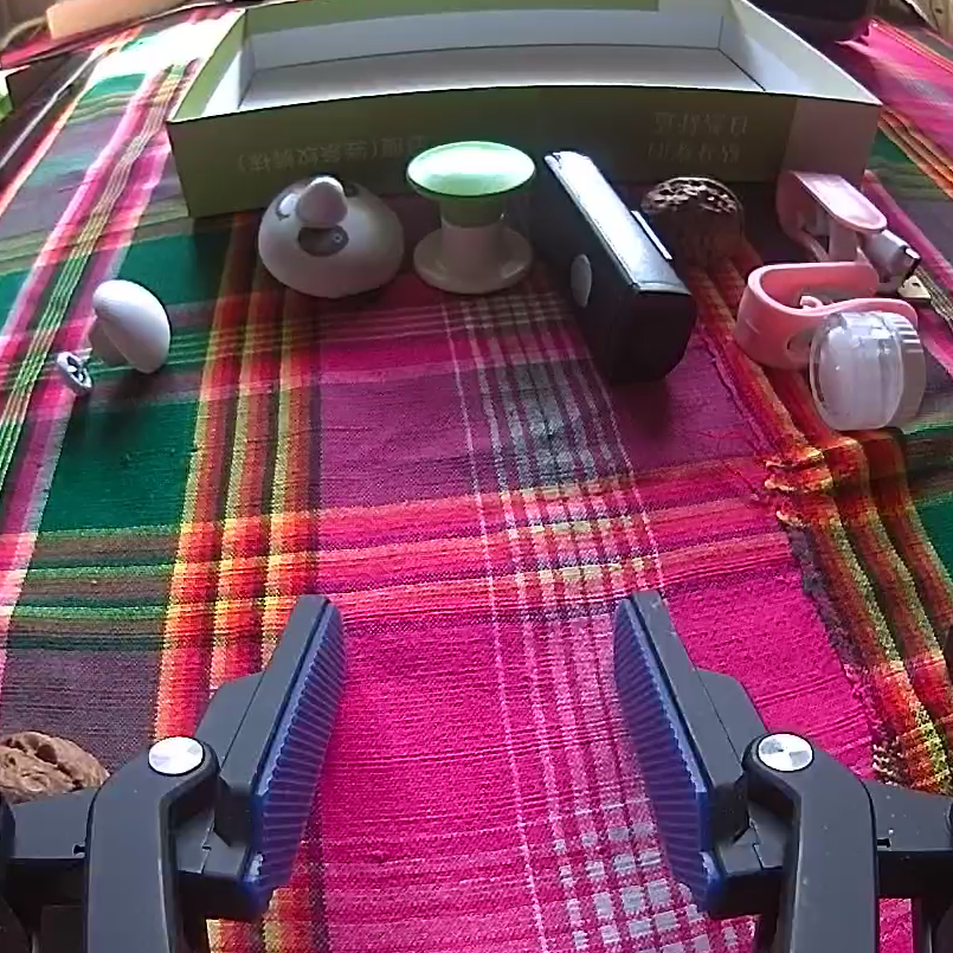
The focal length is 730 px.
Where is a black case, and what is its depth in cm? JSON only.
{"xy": [620, 264], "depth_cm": 15.5}
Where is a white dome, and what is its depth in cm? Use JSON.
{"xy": [329, 238], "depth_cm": 18.2}
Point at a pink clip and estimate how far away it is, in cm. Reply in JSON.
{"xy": [826, 212], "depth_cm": 19.2}
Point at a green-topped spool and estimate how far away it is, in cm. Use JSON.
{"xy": [470, 217], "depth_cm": 17.9}
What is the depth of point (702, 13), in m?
0.312
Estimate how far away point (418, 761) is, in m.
0.111
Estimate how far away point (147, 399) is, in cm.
16.9
